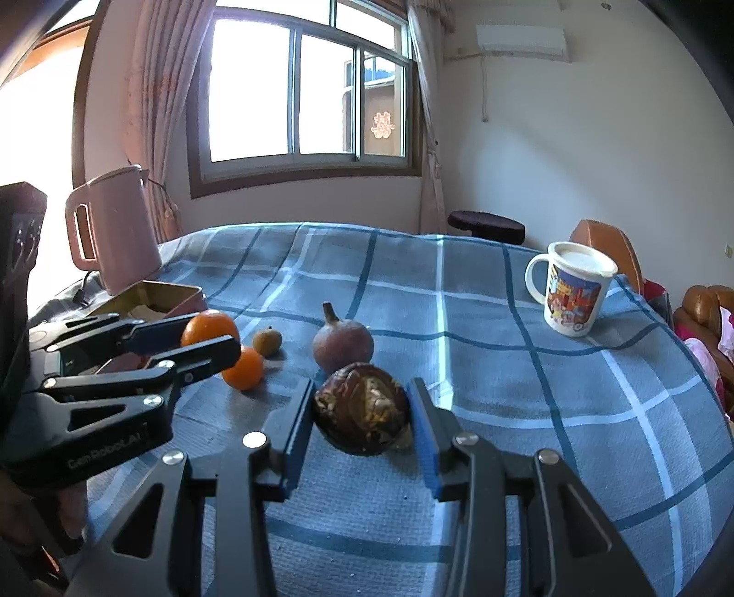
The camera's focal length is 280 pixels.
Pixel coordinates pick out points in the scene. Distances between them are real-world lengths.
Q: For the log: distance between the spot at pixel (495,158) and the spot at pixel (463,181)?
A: 39 centimeters
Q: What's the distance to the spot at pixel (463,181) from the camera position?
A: 222 centimeters
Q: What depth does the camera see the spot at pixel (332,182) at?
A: 157 centimeters
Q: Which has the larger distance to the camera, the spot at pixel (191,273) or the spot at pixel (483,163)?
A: The spot at pixel (483,163)
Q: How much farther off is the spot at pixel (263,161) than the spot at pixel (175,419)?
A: 107 centimeters
